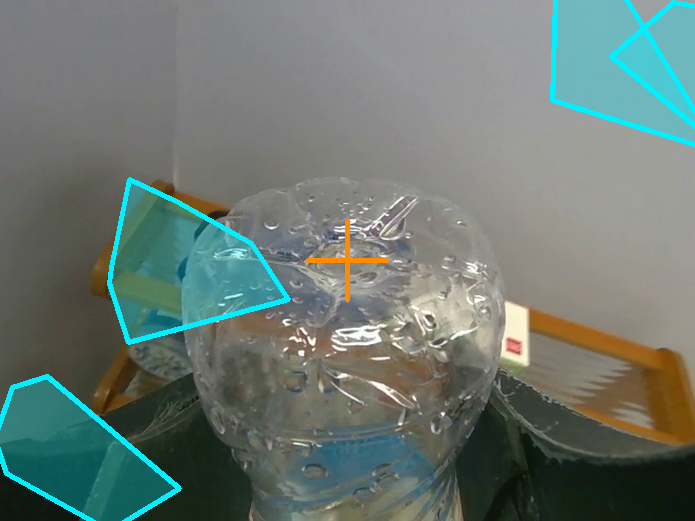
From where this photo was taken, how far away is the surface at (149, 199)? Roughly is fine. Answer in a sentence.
It's 363 mm away.
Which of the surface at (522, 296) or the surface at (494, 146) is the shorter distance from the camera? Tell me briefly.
Should be the surface at (494, 146).
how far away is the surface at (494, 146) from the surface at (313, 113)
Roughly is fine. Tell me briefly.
154 mm or so.
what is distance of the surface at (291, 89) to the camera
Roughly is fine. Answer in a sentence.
The surface at (291, 89) sits about 395 mm away.
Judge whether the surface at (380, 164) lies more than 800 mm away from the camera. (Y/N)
N.
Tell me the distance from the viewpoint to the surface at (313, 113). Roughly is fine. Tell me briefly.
402 mm, roughly.
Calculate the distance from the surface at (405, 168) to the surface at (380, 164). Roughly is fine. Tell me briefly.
Just about 23 mm.
